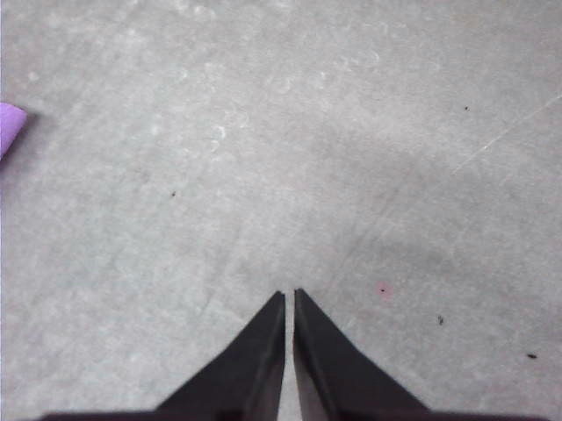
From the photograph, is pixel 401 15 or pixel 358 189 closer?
pixel 358 189

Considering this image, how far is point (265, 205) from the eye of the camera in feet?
0.899

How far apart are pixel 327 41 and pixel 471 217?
17.3 centimetres

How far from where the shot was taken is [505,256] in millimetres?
249

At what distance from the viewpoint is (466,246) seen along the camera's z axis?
0.253 meters

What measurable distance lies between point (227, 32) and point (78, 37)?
129mm

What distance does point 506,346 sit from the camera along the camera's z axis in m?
0.232

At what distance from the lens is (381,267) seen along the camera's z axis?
253mm

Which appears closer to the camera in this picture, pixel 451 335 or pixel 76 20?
pixel 451 335

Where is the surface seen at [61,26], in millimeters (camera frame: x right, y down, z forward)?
(-197, -158, 344)

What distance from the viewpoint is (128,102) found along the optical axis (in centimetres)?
31.2

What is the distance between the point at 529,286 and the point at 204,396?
23.5 centimetres

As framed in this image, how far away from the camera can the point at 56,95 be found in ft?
1.050

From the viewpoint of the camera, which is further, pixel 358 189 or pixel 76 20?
pixel 76 20

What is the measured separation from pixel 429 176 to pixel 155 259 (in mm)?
194

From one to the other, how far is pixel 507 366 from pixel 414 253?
0.265 feet

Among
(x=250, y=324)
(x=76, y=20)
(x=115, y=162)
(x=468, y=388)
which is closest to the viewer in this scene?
(x=250, y=324)

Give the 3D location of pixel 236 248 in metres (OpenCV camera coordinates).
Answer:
(-0.035, 0.026, 0.266)

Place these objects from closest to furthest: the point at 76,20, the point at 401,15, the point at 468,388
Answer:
the point at 468,388 < the point at 401,15 < the point at 76,20

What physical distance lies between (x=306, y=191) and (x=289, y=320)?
88 mm

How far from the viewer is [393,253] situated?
0.256 metres

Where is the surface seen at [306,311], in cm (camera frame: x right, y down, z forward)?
(0.5, 2.8, 10.7)

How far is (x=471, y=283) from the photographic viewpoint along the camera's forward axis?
0.245m
